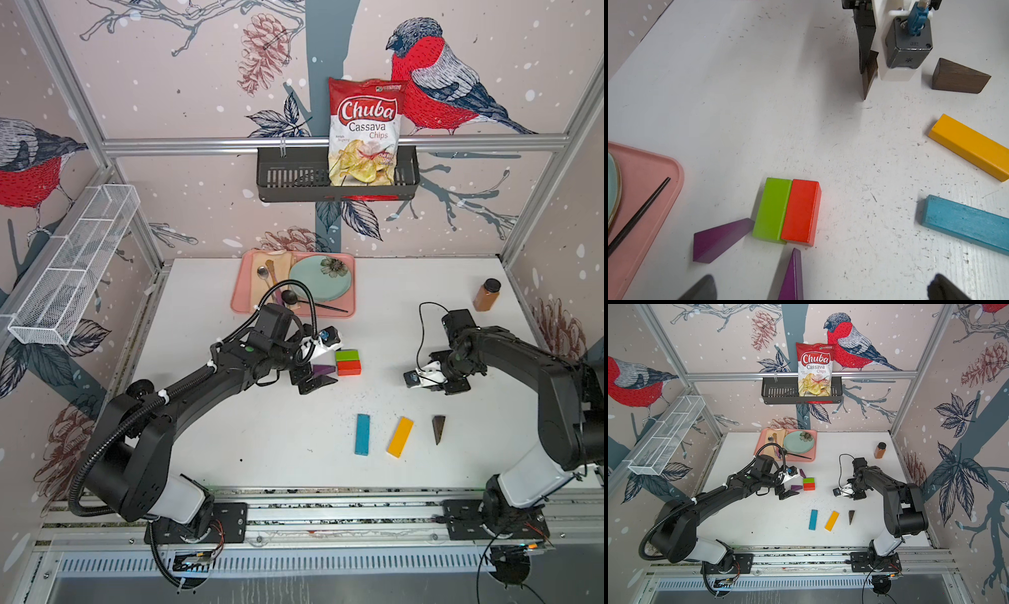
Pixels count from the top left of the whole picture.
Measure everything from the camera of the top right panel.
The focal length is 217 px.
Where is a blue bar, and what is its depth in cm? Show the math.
Position in the image: (976, 228)
Opposite edges: (972, 243), (983, 211)
Apparent size = √((983 − 972)² + (243 − 211)²) = 34 px
Physical size ≈ 3.2 cm
Distance from the camera = focal length × physical size ÷ apparent size = 217 × 3.2 ÷ 34 = 20.4 cm
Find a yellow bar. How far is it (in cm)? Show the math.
Position in the image: (976, 147)
Opposite edges: (967, 160), (982, 134)
Apparent size = √((982 − 967)² + (160 − 134)²) = 30 px
Physical size ≈ 3.2 cm
Distance from the camera = focal length × physical size ÷ apparent size = 217 × 3.2 ÷ 30 = 23.1 cm
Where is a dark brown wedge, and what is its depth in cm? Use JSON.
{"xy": [868, 78], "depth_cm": 29.2}
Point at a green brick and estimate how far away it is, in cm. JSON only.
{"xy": [772, 208], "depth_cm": 22.5}
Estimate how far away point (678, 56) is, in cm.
40.4
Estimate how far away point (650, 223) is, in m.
0.264
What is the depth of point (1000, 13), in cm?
35.0
